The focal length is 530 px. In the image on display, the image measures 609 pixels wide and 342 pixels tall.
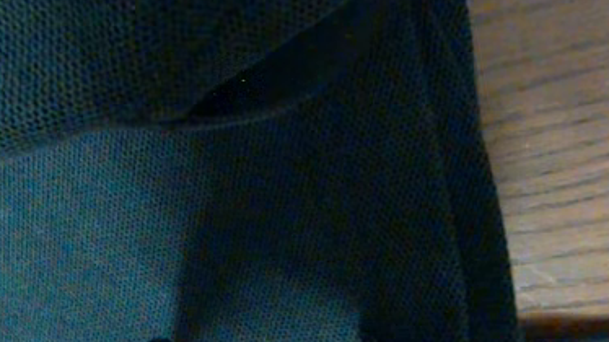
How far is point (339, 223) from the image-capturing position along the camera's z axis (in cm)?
9.4

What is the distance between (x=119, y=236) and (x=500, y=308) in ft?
0.235

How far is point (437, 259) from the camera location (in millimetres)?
94

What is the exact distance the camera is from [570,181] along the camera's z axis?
0.307 ft

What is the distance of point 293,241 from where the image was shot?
0.096 metres

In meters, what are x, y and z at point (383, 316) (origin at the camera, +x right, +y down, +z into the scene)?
(0.014, 0.027, 0.098)

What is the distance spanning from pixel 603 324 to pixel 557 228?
23 millimetres

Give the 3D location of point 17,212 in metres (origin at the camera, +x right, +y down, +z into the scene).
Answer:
(-0.056, 0.008, 0.098)

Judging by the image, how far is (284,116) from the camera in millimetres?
88

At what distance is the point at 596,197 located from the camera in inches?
3.72

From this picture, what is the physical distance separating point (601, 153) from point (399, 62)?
38 millimetres

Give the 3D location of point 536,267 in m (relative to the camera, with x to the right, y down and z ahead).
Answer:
(0.042, 0.018, 0.100)

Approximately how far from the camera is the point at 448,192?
0.303 feet

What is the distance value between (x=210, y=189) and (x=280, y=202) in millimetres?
13

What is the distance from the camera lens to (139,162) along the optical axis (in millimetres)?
92

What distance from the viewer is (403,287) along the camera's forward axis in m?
0.096

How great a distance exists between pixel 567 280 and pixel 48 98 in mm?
95

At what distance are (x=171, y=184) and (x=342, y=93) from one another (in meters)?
0.034
